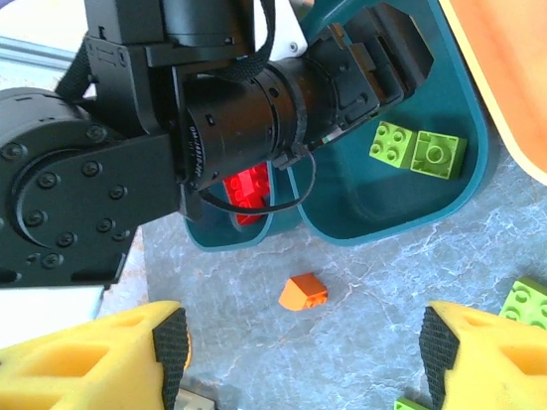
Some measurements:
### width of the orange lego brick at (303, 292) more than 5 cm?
No.

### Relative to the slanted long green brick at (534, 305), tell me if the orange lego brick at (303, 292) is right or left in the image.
left

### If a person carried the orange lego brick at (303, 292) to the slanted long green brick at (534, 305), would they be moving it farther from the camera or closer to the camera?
closer

